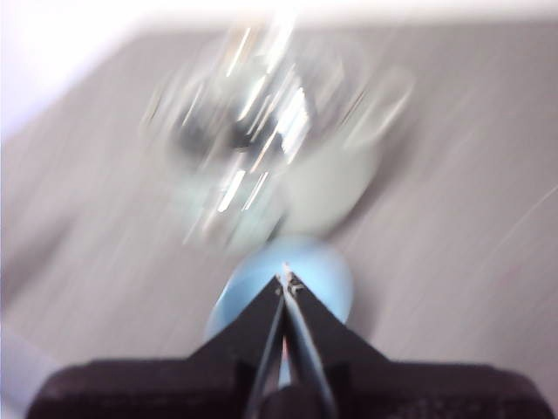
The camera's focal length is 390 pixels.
Query: Estimate the depth separation of the spot at pixel <535, 336> relative to the spot at pixel <342, 389>. Round it. Tell me briefly.
Result: About 27 centimeters.
Query: I'd like the distance from the camera to the spot at pixel <364, 305>. Round it. Answer in a sentence.
Result: It's roughly 39 centimeters from the lens.
Query: If I'm looking through this camera, how far away is the spot at pixel <201, 255>? Round it. Tell me briefly.
Result: Estimated at 48 centimeters.
